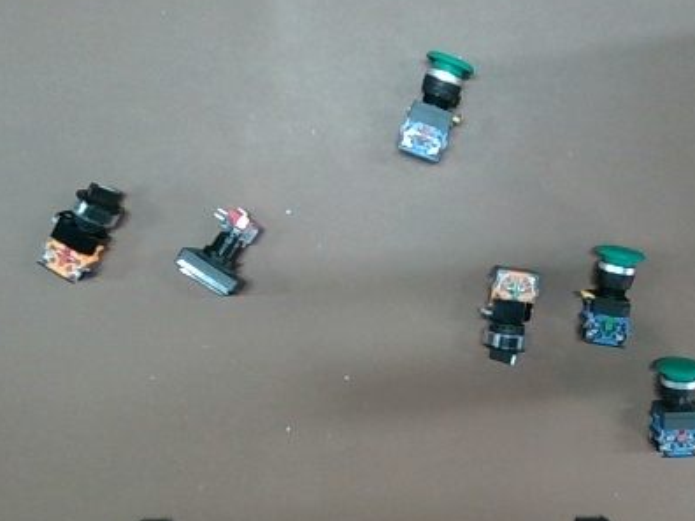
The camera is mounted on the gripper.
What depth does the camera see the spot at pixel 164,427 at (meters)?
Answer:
~0.591 m
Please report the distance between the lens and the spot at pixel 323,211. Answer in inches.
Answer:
~21.9 in
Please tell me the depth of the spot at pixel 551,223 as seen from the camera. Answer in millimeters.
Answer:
~540 mm
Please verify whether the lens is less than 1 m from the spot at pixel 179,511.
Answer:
yes
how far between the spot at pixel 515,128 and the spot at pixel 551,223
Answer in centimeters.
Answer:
~8.2 cm
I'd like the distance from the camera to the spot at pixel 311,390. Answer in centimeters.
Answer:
~57.6 cm
